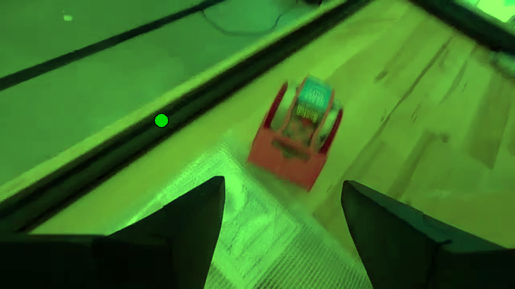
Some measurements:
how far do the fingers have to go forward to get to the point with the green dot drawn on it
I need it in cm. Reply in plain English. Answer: Along the gripper's pointing direction, the point with the green dot drawn on it lies ahead of the fingertips by 12.9 cm.
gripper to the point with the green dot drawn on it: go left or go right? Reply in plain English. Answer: In the photo, the point with the green dot drawn on it is found to the left of the gripper.
